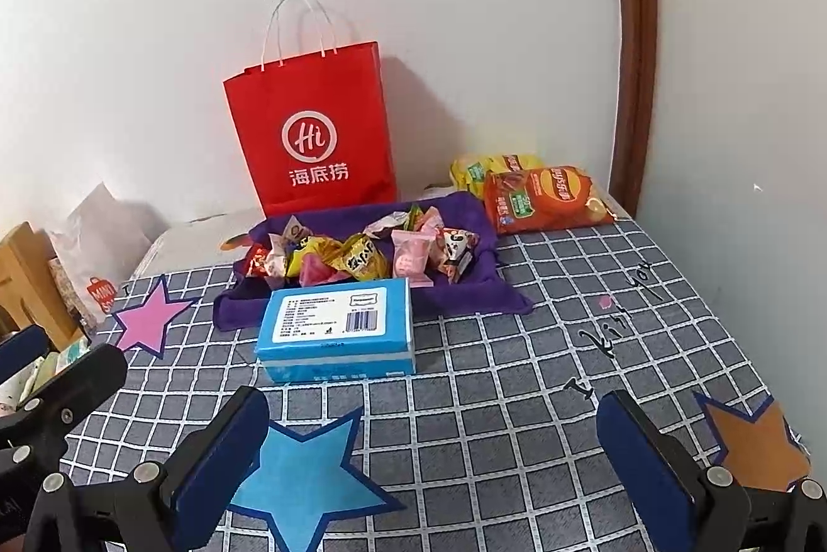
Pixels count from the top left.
Q1. Which is the more faraway one, the light blue box or the red chip bag at <543, 201>?
A1. The red chip bag

Q2. Which would the camera see as farther away: the red paper bag at <313, 135> or the tablecloth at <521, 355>?
A2. The red paper bag

Q3. Let's figure out how wide the light blue box is.
A3. 0.098 m

Q4. What distance separates the purple cloth from the camera?
A4. 0.427 m

